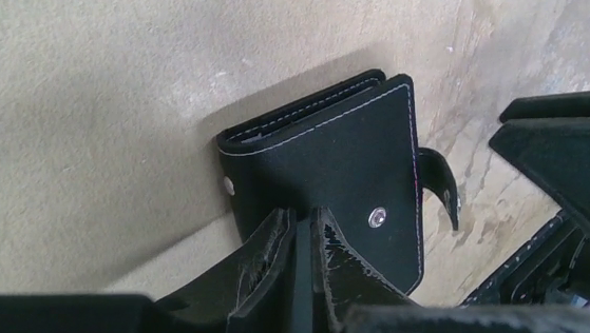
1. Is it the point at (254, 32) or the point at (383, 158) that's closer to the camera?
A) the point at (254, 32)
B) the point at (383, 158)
A
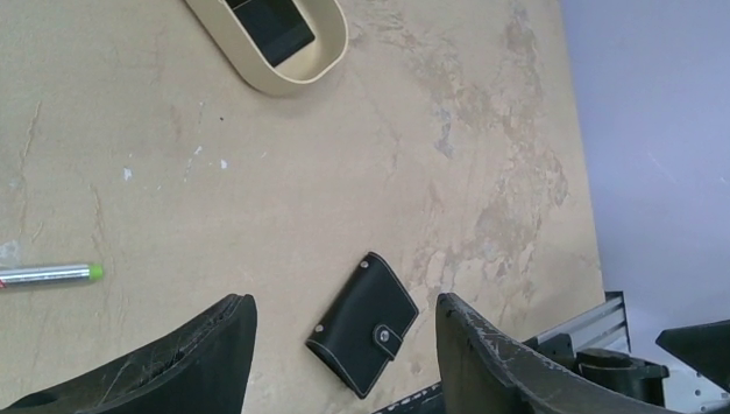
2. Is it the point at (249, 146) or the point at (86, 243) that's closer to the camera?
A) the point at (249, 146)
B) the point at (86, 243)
B
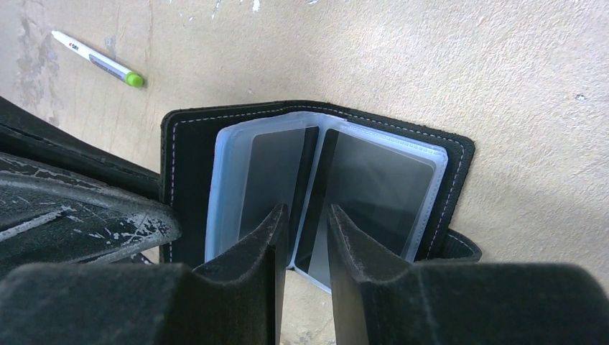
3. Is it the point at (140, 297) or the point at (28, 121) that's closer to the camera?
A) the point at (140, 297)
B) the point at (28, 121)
A
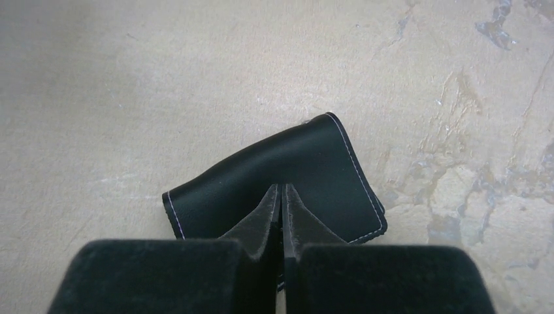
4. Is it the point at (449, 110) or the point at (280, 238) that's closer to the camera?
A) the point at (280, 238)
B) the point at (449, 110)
A
